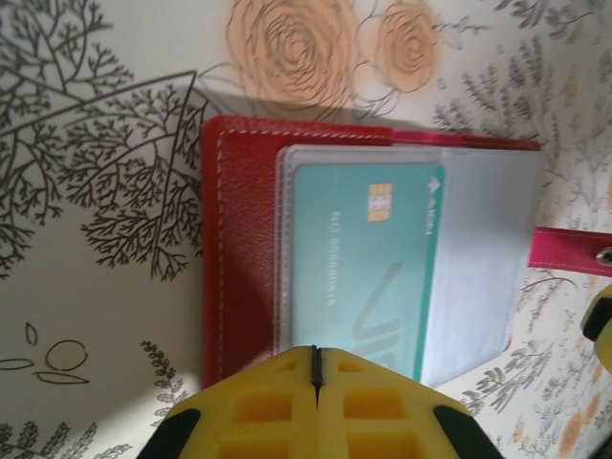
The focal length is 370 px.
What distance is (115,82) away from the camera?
75mm

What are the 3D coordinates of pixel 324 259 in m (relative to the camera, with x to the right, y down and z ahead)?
(0.004, 0.008, 0.101)

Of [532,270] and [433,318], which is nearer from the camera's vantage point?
[433,318]

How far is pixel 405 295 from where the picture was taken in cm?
12.2

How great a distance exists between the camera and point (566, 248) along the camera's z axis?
17.5 centimetres

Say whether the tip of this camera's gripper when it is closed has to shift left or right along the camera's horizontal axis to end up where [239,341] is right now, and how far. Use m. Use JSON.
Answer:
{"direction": "left", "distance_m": 0.020}

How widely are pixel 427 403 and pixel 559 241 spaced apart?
0.496 feet

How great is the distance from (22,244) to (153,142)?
32mm

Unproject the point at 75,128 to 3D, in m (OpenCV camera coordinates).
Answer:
(-0.046, -0.020, 0.073)

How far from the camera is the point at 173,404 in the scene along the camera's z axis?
0.10 meters

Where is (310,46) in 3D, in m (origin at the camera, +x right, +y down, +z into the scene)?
(0.000, -0.049, 0.098)

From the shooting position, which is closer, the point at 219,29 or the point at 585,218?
the point at 219,29

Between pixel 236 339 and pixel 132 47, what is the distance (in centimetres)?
7.0

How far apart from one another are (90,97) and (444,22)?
0.11m

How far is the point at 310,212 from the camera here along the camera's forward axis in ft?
0.31

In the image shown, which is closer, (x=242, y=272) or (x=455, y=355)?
(x=242, y=272)

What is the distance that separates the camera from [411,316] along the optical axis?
5.00 inches

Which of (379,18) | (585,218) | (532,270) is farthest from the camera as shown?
(585,218)

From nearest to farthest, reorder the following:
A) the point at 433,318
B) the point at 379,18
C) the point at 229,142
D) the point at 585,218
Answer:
the point at 229,142
the point at 379,18
the point at 433,318
the point at 585,218

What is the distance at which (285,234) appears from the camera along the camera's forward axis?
0.306 feet

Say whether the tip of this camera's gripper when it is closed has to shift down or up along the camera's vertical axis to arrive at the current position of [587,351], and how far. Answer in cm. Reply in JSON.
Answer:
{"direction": "down", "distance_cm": 5.8}

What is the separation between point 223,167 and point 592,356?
33.6 centimetres

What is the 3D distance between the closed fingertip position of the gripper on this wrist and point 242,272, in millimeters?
30

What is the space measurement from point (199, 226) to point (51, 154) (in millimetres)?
33

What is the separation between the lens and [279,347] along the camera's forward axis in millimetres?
101

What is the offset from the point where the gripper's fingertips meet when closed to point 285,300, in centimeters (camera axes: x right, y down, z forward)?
(-0.8, -1.6, 0.4)

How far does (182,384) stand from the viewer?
96 mm
